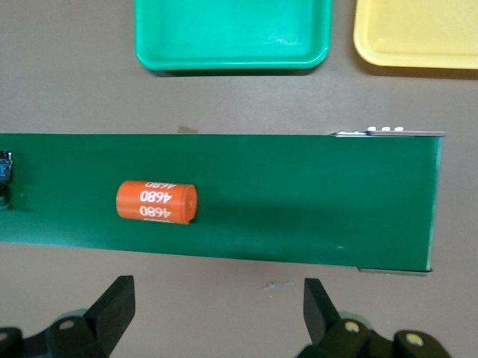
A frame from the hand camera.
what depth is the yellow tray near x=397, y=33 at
14.0 in.
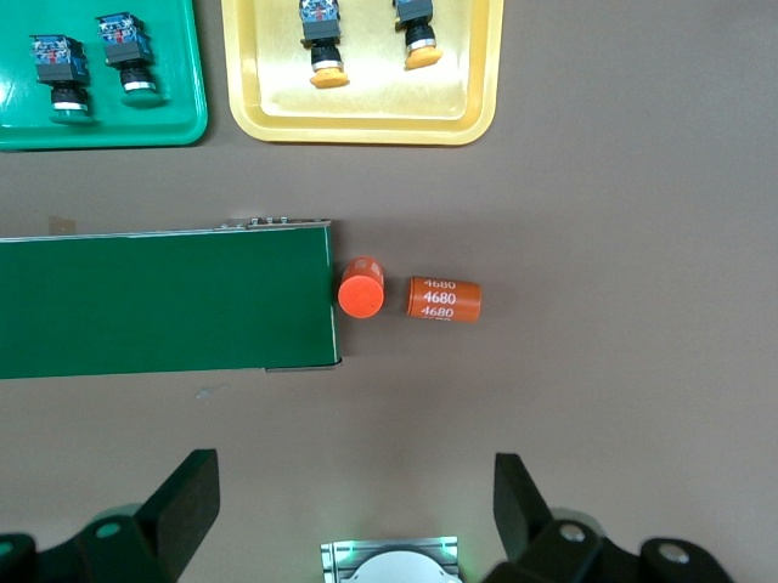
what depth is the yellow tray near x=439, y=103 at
19.5 in.
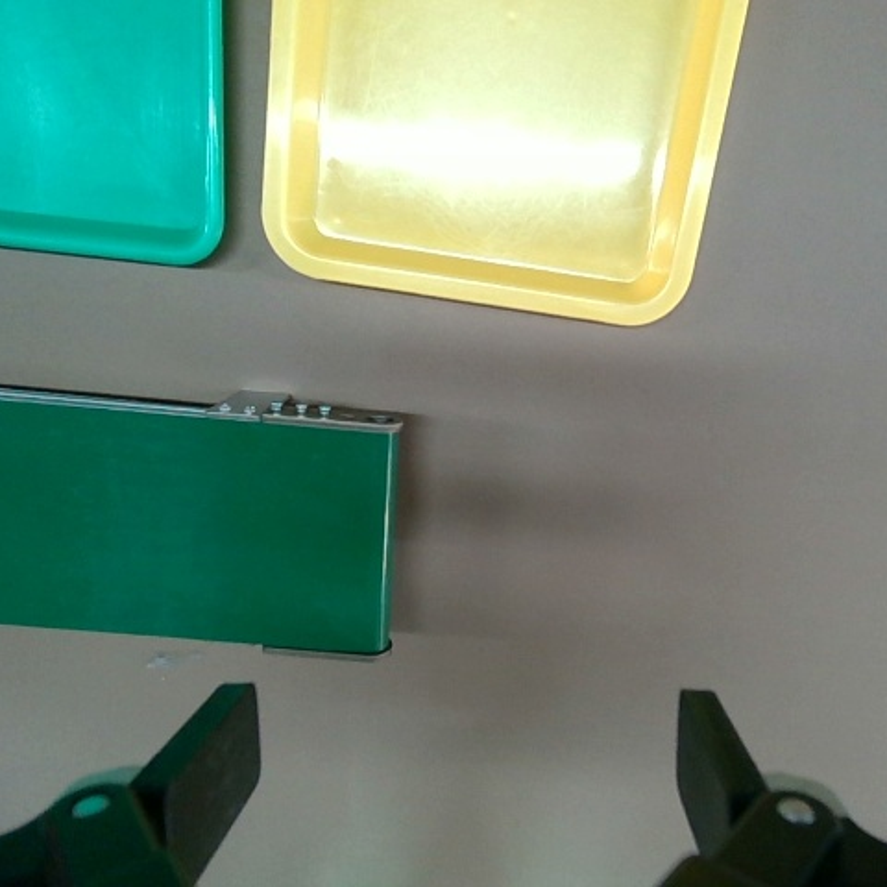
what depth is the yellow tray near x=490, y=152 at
17.6 in.
